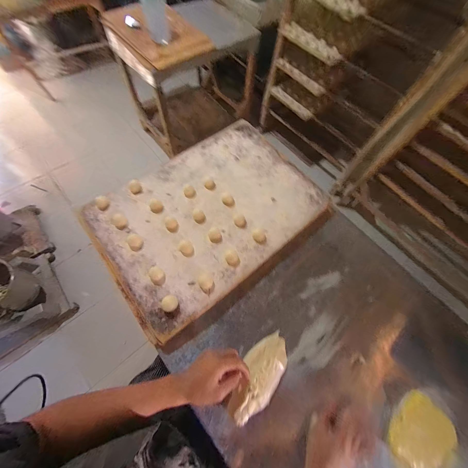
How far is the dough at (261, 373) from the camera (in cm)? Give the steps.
Endpoints: (279, 331), (234, 422)
Real size: about 22.2 cm
Apparent size = sqrt((279 - 234)^2 + (422 - 331)^2) = 102 px
Focal length: about 210 px
Depth = focal length * real size / apparent size = 210 * 22.2 / 102 = 45.7 cm
